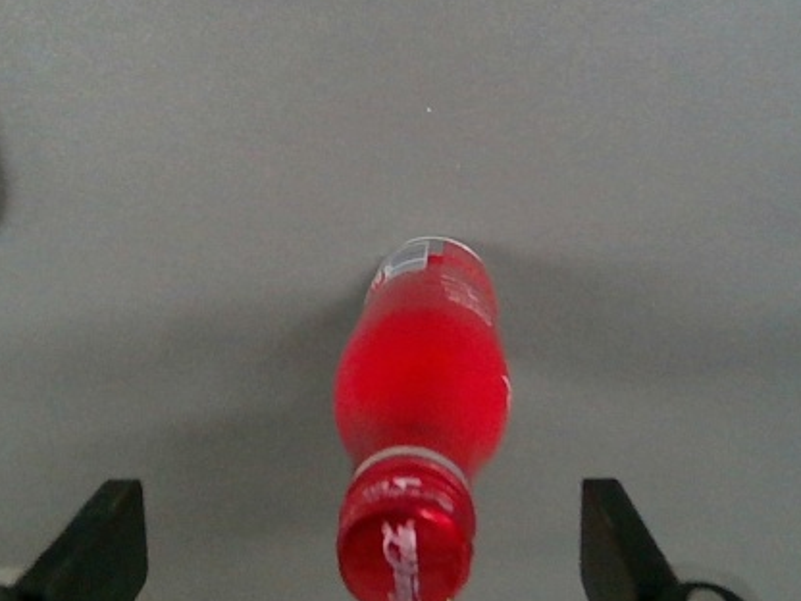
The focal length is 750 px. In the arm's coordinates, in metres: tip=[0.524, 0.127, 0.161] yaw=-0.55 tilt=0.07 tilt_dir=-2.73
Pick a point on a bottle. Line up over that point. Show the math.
Bottle: at (420, 401)
Where the gripper would land: (354, 492)
Offset right in the image ~ 0.014 m
Offset up in the image ~ 0.009 m
Image right, in the arm's axes = (cos(yaw), sin(yaw)) = (cos(-0.55), sin(-0.55)) = (0.853, -0.523)
Image up, in the arm's axes = (-sin(yaw), cos(yaw)) = (0.523, 0.853)
Move = offset right * image right + offset up * image up = 0.014 * (0.853, -0.523) + 0.009 * (0.523, 0.853) = (0.017, 0.000) m
Goal = tip + move = (0.524, 0.127) + (0.017, 0.000) = (0.541, 0.127) m
Length of the move = sqrt(0.017**2 + 0.000**2) = 0.017 m
Lined up before moving (within 0.02 m)? 0.017 < 0.02, so yes
